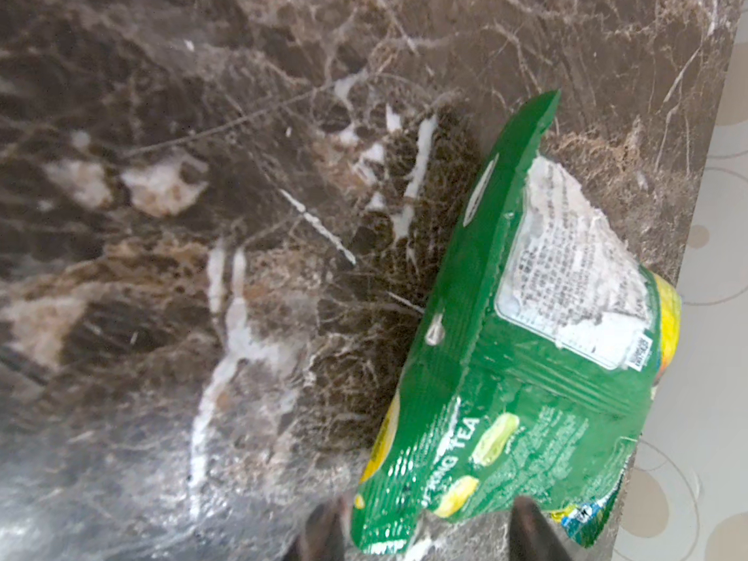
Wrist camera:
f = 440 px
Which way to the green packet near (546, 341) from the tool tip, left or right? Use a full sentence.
To bring the tool in line with the green packet near (546, 341), nudge it right.
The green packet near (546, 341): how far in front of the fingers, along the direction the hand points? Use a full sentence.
Along where the gripper points, the separation between its tips and the green packet near (546, 341) is 1.9in.
